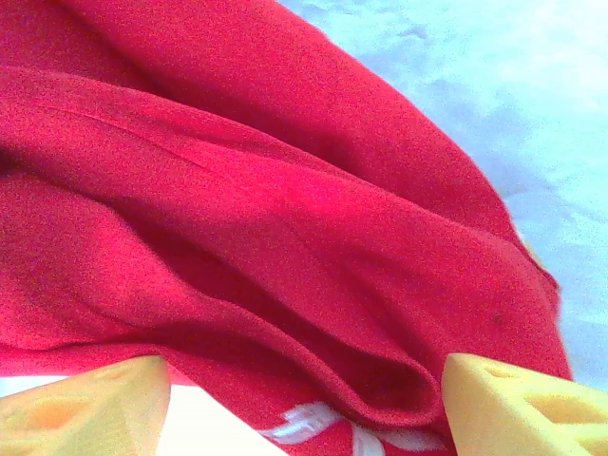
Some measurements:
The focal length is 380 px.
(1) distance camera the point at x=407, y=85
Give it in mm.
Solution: 299 mm
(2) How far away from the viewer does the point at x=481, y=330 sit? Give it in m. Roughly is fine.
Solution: 0.15 m
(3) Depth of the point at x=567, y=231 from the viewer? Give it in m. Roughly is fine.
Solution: 0.20 m
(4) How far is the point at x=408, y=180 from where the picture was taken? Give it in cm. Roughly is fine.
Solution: 17 cm
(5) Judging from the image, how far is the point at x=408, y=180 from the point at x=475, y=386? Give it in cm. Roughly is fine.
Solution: 11 cm
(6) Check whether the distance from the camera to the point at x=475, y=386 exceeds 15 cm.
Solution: no
